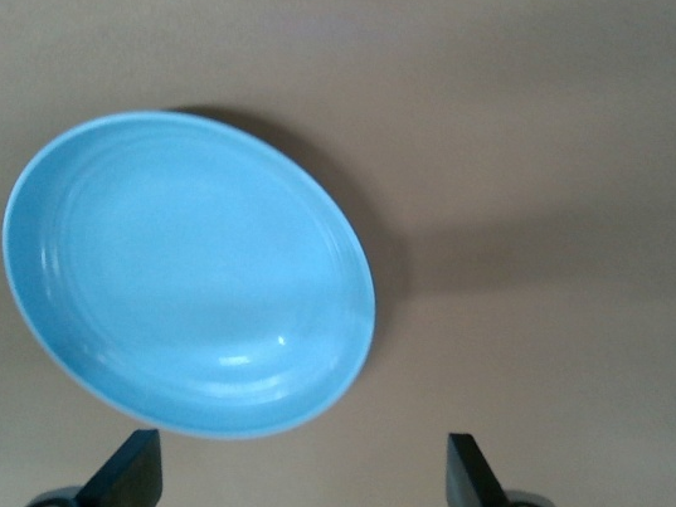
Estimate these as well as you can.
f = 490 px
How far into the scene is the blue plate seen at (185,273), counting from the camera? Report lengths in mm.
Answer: Somewhere near 271 millimetres.
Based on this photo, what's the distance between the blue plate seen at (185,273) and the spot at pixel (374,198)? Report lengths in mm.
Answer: Roughly 113 millimetres in a straight line.
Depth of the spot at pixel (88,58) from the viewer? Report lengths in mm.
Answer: Roughly 230 millimetres from the viewpoint.
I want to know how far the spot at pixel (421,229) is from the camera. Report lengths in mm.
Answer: Around 253 millimetres.
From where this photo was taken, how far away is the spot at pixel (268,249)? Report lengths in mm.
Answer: The camera is 258 millimetres from the spot at pixel (268,249).
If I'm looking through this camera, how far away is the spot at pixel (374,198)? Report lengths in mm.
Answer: Close to 248 millimetres.
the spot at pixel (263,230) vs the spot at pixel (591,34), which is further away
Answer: The spot at pixel (263,230), by depth.
